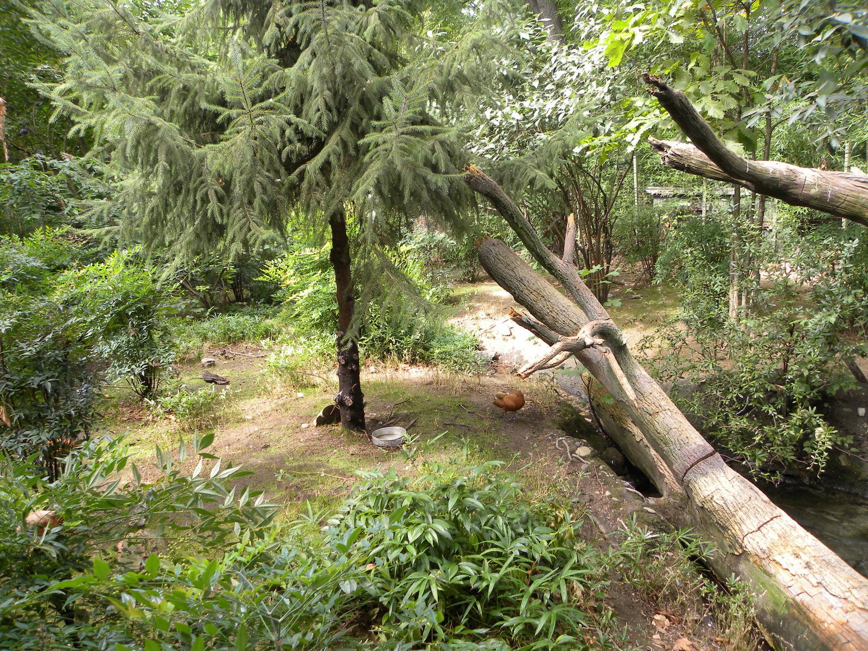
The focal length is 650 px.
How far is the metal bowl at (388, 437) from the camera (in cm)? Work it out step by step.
Endpoints: (371, 436), (405, 435)
Real size ≈ 32.5 cm
Size in the image = √((405 - 371)² + (436 - 435)²) = 34 px
Depth = focal length × real size / size in the image = 650 × 32.5 / 34 = 621.3 cm
